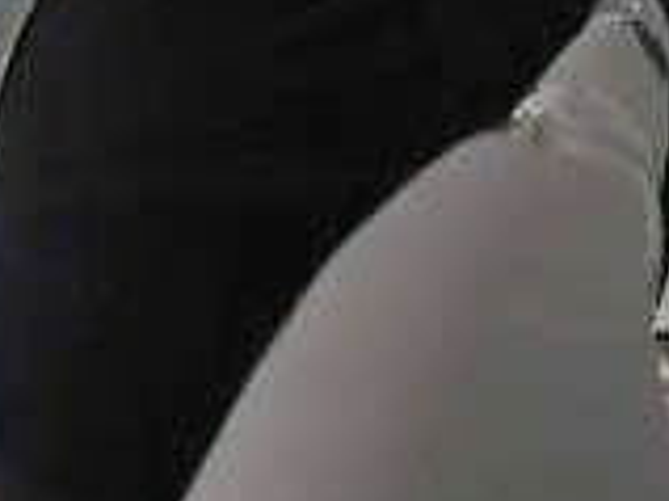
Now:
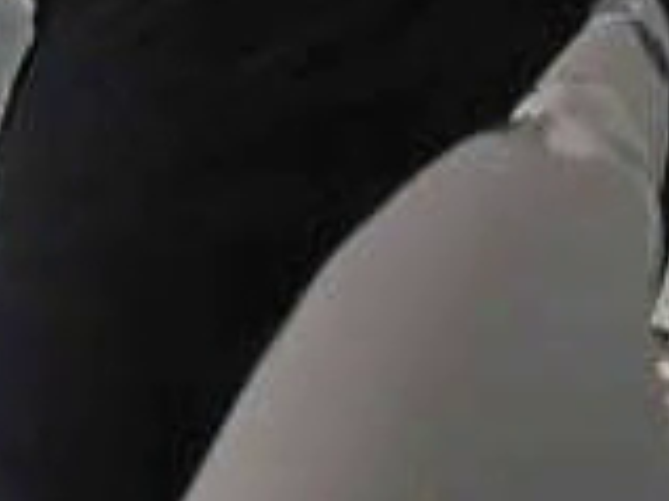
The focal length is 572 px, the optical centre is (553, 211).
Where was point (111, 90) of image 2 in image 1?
[112, 60]
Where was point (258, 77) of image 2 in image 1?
[259, 55]
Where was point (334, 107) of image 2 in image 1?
[332, 89]
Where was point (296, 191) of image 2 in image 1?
[292, 170]
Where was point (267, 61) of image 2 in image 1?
[267, 39]
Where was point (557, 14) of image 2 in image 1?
[554, 9]
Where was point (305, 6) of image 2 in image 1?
out of view
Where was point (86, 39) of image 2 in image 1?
[89, 8]
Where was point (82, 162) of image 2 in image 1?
[81, 129]
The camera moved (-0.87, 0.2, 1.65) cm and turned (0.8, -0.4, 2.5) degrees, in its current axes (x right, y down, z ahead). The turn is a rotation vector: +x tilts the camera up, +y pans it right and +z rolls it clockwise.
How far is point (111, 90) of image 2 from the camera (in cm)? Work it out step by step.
Match in image 1: (112, 60)
Lens distortion: too large to triangulate
Depth ≈ 106.8 cm
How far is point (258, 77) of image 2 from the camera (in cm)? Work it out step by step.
Match in image 1: (259, 55)
Lens distortion: too large to triangulate
Depth ≈ 93.8 cm
